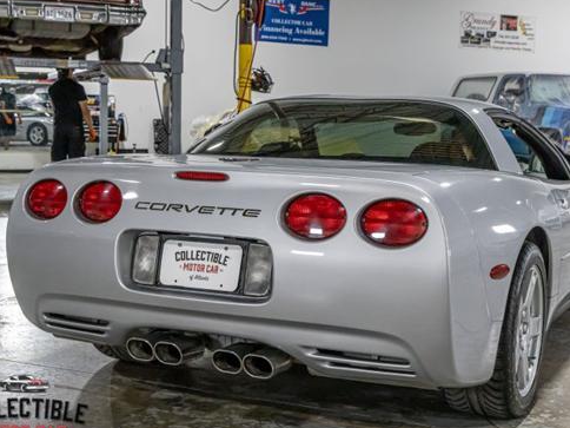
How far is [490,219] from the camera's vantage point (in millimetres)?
2628

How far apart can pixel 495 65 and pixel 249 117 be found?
15.7 metres

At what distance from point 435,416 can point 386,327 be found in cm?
65

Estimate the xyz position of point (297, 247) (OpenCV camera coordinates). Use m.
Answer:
(0.03, 0.09, 2.46)

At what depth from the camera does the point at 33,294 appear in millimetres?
2882

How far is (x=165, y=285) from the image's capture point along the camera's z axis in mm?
2655

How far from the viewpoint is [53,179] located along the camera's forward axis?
2.88 meters

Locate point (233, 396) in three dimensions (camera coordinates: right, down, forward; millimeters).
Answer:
(-176, 627, 3094)

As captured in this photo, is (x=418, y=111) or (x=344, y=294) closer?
(x=344, y=294)

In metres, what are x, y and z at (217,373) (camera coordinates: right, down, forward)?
(-0.25, 0.59, 3.37)

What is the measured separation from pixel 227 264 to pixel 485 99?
11665mm

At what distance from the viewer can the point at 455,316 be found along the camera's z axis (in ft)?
7.94

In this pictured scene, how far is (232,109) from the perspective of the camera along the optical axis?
16.7 meters

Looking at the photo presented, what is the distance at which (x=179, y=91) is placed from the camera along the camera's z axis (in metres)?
9.86

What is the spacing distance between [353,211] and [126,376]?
131 centimetres

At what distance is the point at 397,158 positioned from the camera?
10.5 feet

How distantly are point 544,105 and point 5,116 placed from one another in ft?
28.5

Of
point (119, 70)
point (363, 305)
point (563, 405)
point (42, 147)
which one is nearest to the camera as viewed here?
point (363, 305)

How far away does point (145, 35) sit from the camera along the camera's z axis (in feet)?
52.7

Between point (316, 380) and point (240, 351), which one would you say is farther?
point (316, 380)

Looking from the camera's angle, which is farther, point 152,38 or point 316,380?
point 152,38

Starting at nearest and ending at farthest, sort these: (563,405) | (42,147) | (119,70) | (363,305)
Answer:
1. (363,305)
2. (563,405)
3. (119,70)
4. (42,147)

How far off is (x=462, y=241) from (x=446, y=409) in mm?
812
